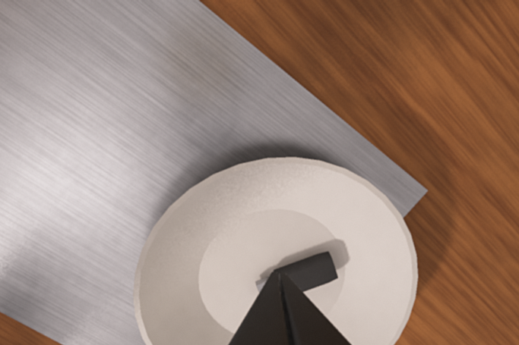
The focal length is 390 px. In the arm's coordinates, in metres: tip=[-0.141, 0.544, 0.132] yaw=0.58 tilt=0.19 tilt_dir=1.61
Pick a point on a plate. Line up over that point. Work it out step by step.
Plate: pixel (265, 236)
Going straight down, the gripper lands at: (251, 209)
Gap right in the picture ≈ 0.009 m
Gap up in the picture ≈ -0.017 m
Picture right, in the arm's axes = (cos(yaw), sin(yaw)) = (cos(0.58), sin(0.58)) = (0.836, 0.548)
Picture up, in the arm's axes = (-sin(yaw), cos(yaw)) = (-0.548, 0.836)
Move = gap right · picture right + gap up · picture up = 0.009 · (0.836, 0.548) + (-0.017) · (-0.548, 0.836) = (0.017, -0.009) m
Target = tip + move = (-0.141, 0.544) + (0.017, -0.009) = (-0.124, 0.535) m
Length of the move = √(0.017² + (-0.009)²) = 0.019 m
Already lined up (within 0.02 m)? 0.019 < 0.02, so yes
